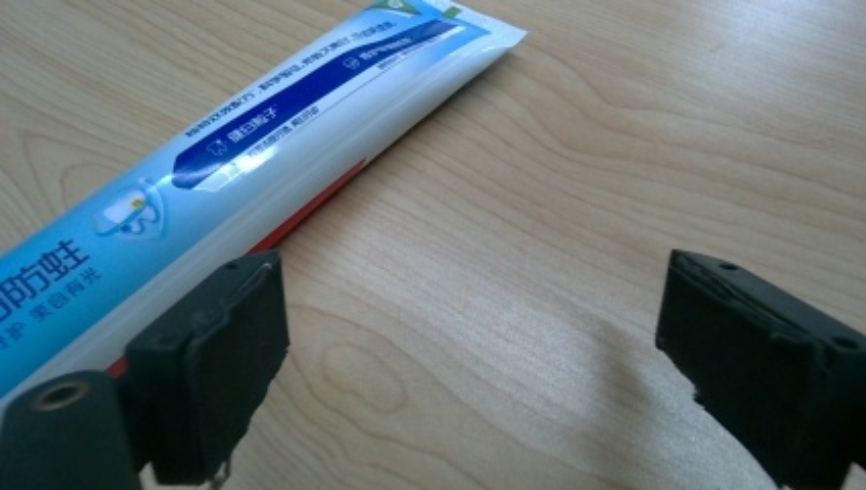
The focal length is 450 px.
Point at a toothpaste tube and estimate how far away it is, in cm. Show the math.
Pixel: (197, 209)
Endpoints: (195, 125), (275, 241)
Size in pixels = sqrt((275 - 195)^2 + (241 - 125)^2) = 141 px
Physical size: about 3.7 cm
Depth = focal length * physical size / size in pixels = 450 * 3.7 / 141 = 11.8 cm
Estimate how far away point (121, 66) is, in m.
0.181
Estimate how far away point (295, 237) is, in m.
0.139
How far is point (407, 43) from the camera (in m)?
0.148
